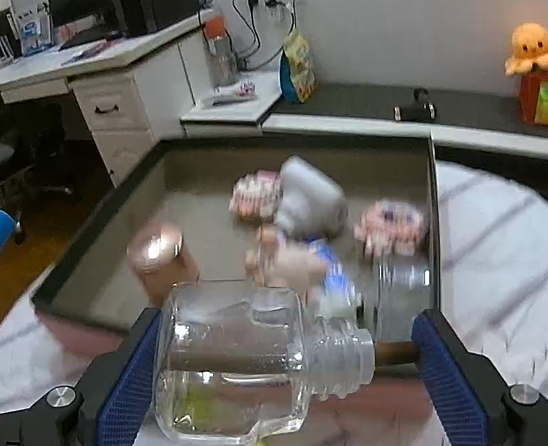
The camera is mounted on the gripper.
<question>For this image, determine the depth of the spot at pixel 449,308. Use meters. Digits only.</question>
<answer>0.261</answer>
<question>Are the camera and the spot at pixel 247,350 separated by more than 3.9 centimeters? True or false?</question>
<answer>True</answer>
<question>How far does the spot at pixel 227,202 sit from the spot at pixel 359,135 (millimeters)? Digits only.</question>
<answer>143</answer>
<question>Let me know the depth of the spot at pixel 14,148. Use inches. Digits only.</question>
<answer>61.4</answer>
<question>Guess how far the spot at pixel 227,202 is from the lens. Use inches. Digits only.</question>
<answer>15.7</answer>
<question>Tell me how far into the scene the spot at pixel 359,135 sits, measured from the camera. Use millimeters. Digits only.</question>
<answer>355</answer>
